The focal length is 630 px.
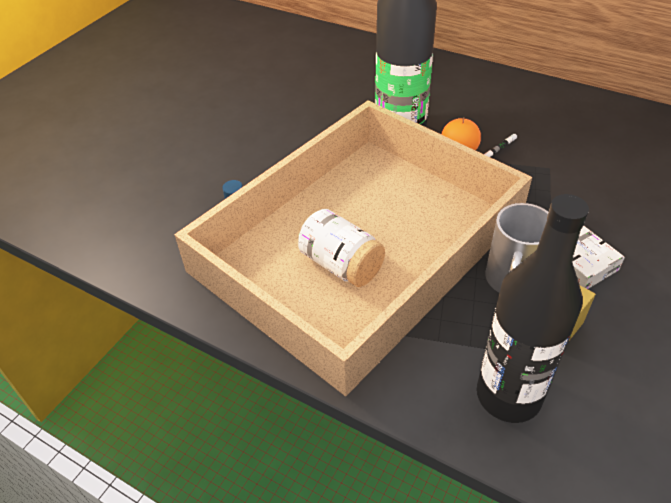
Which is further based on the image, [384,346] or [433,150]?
[433,150]

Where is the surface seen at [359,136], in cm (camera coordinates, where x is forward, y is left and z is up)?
(104.5, -4.0, 19.0)

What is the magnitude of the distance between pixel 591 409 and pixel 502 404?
0.113 metres

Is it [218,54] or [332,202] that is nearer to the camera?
[332,202]

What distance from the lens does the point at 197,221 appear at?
853mm

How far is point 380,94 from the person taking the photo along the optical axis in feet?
3.322

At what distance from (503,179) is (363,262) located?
0.847 ft

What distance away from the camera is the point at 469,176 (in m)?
0.960

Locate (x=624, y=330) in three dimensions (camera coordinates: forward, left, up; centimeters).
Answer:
(80.4, -36.4, -9.9)

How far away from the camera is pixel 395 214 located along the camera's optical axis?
0.954 m

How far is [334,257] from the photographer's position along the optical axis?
2.712ft

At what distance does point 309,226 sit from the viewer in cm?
84.9

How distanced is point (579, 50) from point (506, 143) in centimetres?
25.5

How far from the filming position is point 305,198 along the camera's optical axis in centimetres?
98.4

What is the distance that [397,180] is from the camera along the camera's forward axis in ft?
3.299

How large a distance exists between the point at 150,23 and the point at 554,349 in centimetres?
116.2
